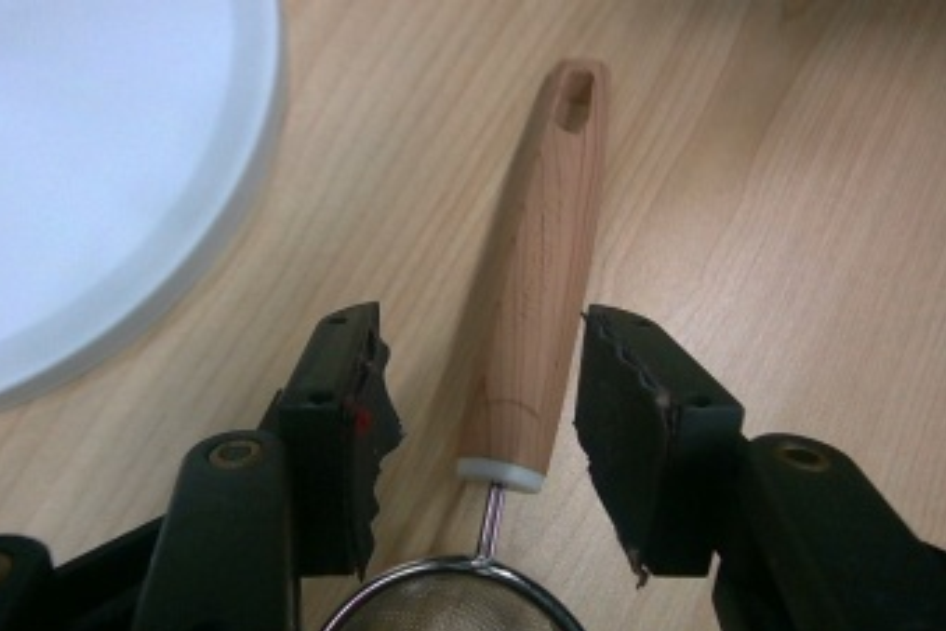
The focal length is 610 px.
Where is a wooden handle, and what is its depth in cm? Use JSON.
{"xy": [548, 213], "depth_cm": 15.0}
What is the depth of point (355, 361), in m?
0.09
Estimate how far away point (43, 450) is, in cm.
15.0
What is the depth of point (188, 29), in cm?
16.6
